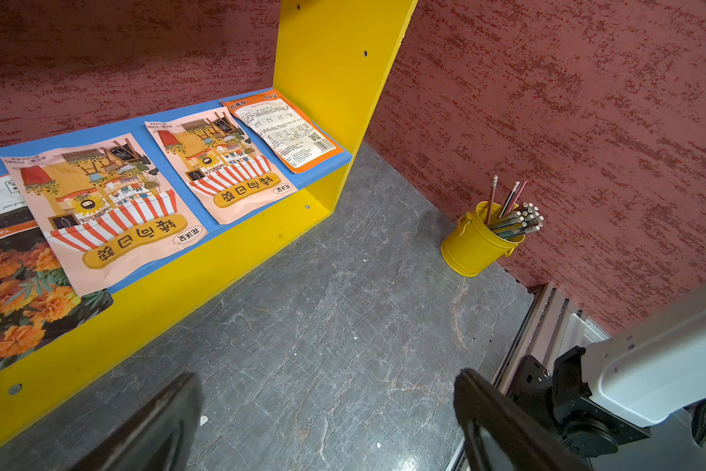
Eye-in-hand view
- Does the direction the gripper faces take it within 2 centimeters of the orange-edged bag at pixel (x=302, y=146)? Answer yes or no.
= No
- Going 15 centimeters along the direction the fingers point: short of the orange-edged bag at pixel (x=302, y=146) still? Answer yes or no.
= Yes
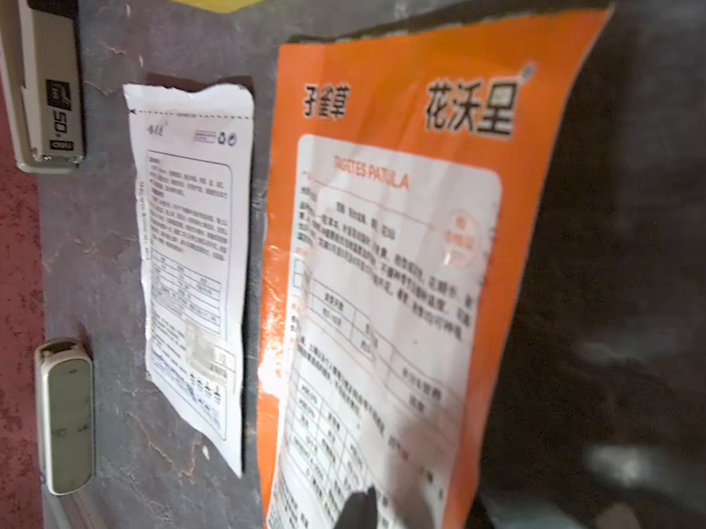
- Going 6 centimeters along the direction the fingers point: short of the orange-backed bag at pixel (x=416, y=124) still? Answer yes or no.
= No
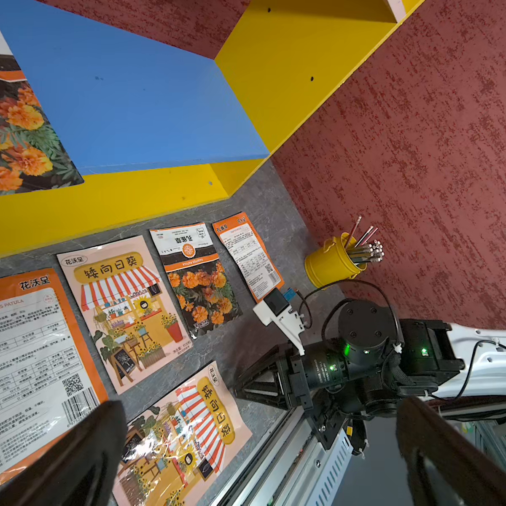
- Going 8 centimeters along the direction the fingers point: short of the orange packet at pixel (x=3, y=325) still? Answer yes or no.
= Yes
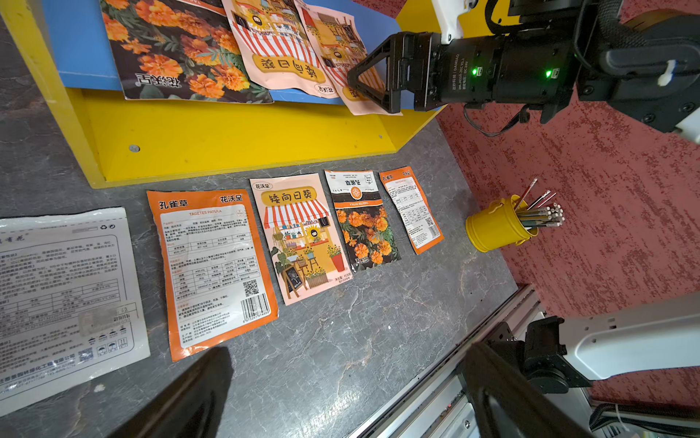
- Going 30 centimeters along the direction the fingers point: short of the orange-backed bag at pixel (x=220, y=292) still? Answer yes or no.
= No
